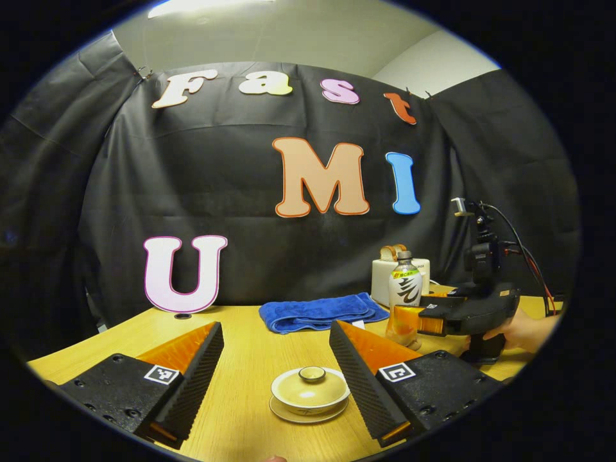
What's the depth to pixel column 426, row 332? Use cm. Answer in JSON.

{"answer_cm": 23.8}

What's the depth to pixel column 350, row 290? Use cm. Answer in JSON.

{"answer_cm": 78.2}

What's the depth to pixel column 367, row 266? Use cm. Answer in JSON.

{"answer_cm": 79.7}

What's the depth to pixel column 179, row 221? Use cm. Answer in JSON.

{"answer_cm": 63.9}

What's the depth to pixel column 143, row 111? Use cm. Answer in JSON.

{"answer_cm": 56.2}

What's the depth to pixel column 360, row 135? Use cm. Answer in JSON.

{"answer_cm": 80.8}

